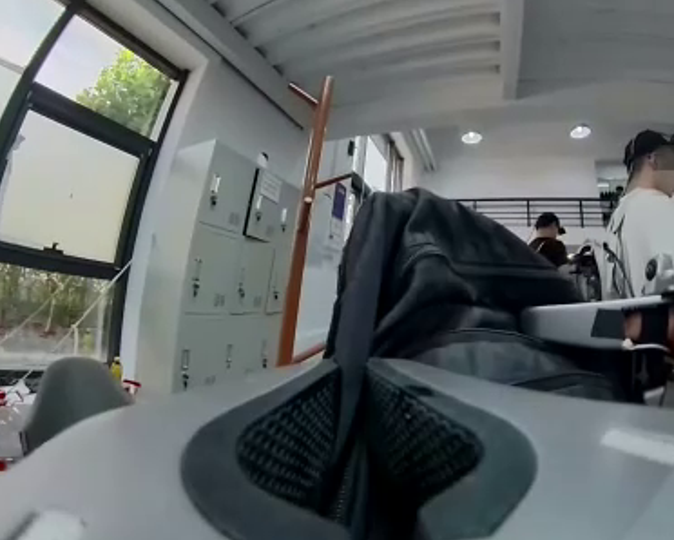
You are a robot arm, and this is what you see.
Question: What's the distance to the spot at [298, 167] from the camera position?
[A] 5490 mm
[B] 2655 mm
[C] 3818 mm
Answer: [B] 2655 mm

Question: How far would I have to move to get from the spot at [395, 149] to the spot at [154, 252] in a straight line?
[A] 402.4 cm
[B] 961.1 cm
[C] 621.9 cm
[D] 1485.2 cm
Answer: [C] 621.9 cm

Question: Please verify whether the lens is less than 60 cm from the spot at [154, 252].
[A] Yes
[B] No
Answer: [B] No

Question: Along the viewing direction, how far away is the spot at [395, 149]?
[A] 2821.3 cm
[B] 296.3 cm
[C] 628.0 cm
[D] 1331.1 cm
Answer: [C] 628.0 cm

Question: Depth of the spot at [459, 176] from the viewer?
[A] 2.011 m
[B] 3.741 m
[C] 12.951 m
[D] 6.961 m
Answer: [D] 6.961 m

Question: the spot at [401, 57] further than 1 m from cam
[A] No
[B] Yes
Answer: [B] Yes

